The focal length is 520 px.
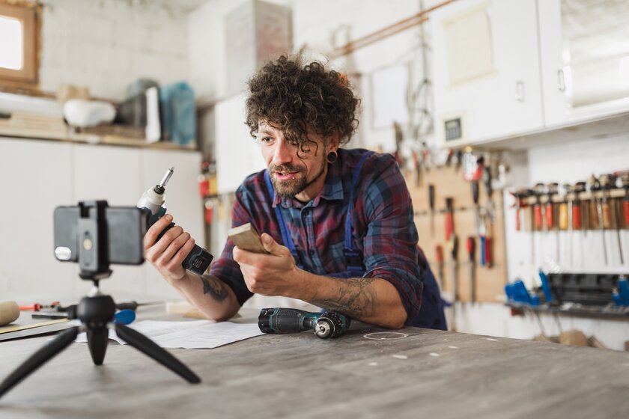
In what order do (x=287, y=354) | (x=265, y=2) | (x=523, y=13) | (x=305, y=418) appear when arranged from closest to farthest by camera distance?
1. (x=305, y=418)
2. (x=287, y=354)
3. (x=523, y=13)
4. (x=265, y=2)

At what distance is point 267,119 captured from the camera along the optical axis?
1.52 m

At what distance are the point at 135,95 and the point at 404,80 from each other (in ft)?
7.65

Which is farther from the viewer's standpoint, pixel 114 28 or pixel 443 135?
pixel 114 28

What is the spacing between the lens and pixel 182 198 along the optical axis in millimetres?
4422

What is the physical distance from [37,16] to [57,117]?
0.99 meters

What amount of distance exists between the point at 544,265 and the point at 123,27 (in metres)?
3.95

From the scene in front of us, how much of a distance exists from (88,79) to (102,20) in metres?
0.55

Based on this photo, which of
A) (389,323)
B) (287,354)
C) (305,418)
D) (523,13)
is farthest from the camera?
(523,13)

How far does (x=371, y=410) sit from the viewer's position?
2.25ft

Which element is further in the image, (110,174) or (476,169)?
(110,174)

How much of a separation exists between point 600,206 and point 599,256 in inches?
9.1

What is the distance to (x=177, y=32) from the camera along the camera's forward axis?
4.95 meters

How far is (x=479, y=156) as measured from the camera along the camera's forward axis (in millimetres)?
2695

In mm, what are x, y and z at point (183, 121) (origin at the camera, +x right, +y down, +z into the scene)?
(-1115, -751, 4430)

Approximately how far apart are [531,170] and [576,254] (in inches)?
17.9

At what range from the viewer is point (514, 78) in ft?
7.27

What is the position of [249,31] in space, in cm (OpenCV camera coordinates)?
(-48, -132, 385)

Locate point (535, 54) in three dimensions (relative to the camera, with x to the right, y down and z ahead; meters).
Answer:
(0.91, -0.64, 2.14)

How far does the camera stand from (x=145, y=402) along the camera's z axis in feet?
2.40

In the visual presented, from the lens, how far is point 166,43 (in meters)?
4.87

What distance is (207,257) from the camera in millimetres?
1328

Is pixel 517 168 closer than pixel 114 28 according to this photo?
Yes
